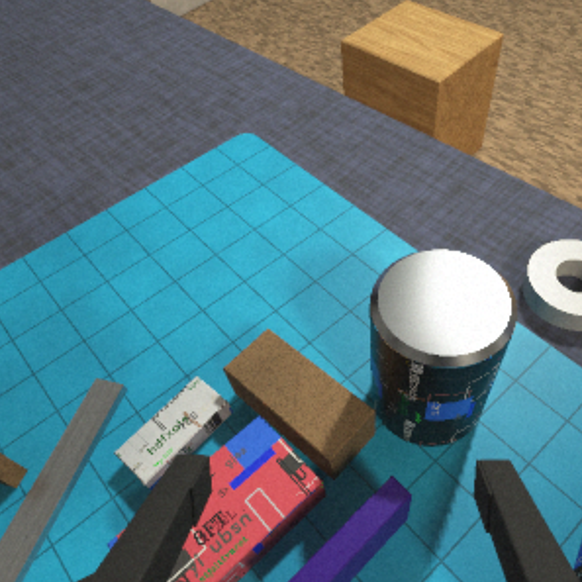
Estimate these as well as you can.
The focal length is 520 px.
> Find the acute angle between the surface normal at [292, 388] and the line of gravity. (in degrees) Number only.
0
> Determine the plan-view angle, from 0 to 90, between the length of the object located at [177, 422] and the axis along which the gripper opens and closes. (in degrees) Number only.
52
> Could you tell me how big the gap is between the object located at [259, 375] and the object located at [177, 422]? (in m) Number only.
0.01
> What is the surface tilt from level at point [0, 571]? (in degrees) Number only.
0
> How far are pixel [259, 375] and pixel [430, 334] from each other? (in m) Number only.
0.12
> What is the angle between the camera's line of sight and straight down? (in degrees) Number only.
38
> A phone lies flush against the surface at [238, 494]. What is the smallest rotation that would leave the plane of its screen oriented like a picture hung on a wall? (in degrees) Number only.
90
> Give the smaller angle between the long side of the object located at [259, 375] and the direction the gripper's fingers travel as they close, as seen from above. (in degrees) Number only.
40
